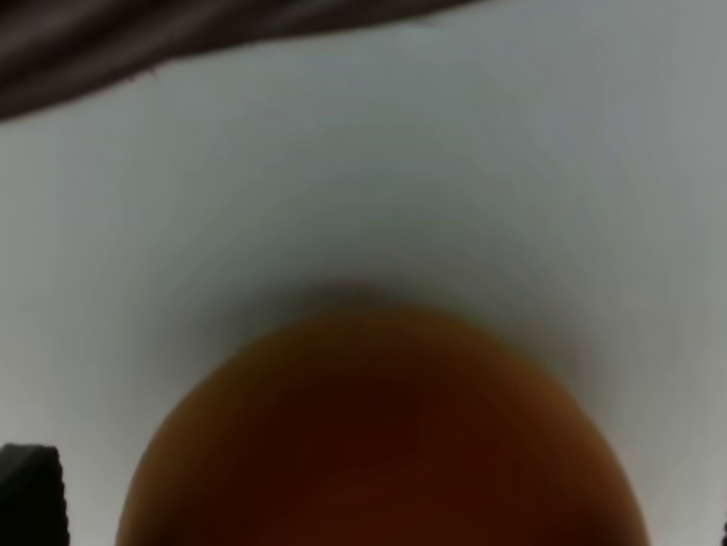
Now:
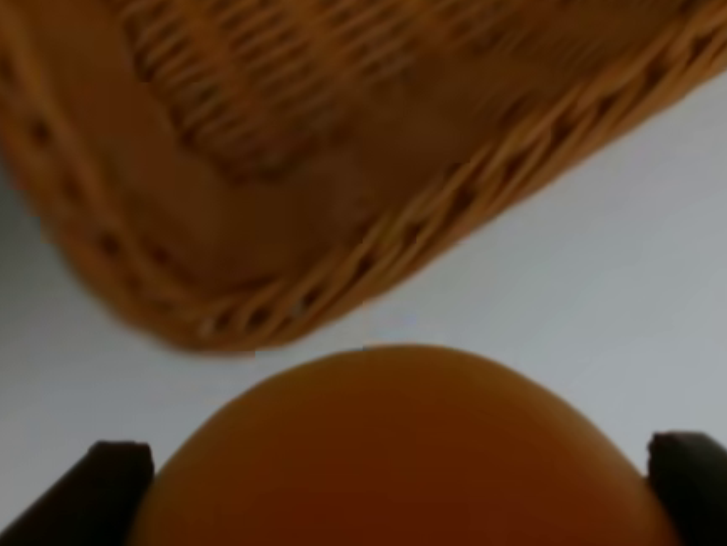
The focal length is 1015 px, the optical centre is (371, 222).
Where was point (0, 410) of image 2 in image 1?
out of view
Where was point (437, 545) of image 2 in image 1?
on the gripper
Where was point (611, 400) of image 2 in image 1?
out of view
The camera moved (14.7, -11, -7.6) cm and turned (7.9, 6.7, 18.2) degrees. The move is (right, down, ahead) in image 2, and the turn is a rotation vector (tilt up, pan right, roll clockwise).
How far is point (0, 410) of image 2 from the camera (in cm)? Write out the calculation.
In image 1: out of view, so can't triangulate
Estimated depth ≈ 22.2 cm
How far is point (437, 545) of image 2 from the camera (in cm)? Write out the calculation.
In image 1: it moves with the camera, so can't triangulate
Estimated depth ≈ 8.0 cm
